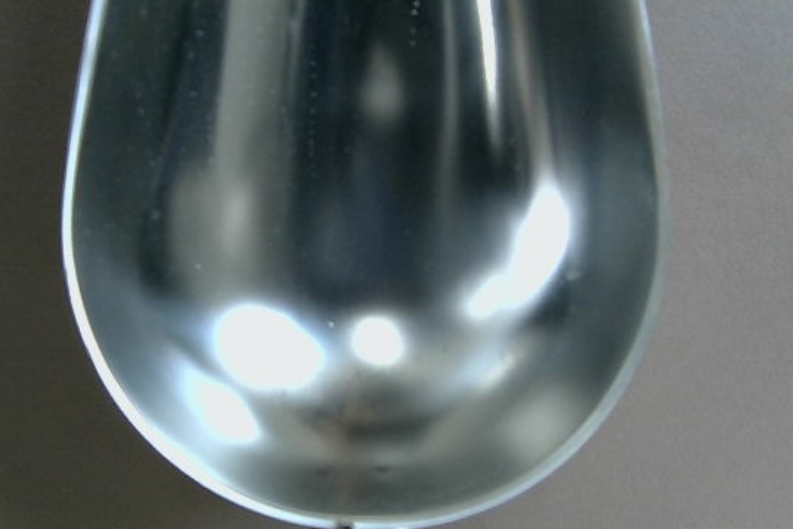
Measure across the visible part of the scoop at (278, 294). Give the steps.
Actual span ~ 10.0 cm
Endpoints: (71, 294), (656, 294)
Apparent span = 656 - 71 = 585 px
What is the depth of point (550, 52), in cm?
12.9
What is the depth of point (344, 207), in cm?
13.4
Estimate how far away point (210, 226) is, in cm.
13.0
